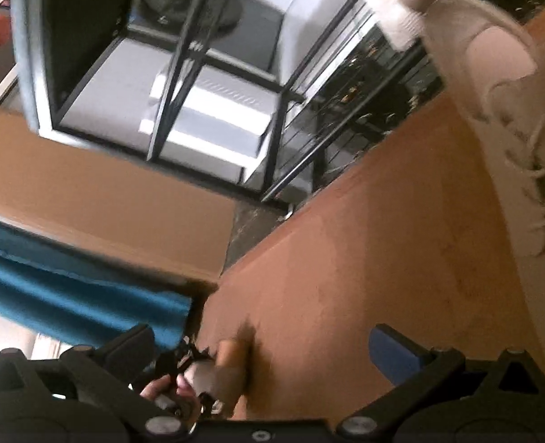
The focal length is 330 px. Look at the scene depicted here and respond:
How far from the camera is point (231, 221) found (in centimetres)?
95.5

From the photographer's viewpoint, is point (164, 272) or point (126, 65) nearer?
point (164, 272)

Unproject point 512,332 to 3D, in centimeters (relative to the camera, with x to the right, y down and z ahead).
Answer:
(15.6, 6.8, 16.6)

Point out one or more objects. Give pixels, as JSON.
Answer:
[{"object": "beige lace-up shoe", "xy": [543, 189]}]

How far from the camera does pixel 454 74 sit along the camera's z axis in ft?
0.586

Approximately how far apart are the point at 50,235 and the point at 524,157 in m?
0.953

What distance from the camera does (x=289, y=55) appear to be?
107.1cm

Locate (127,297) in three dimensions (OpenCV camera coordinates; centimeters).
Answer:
(-41.7, 21.3, 87.9)

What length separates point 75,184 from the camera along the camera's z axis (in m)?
0.789

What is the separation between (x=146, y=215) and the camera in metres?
0.852

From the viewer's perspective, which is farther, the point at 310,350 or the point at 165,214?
the point at 165,214

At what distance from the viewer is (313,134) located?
24.19 inches

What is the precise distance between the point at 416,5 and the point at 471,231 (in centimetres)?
16.9

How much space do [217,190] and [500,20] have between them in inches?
18.76

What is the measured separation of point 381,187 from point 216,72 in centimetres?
73.0

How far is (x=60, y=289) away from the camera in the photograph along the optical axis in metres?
0.800

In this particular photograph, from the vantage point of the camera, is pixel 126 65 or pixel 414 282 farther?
pixel 126 65

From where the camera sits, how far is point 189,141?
929 mm
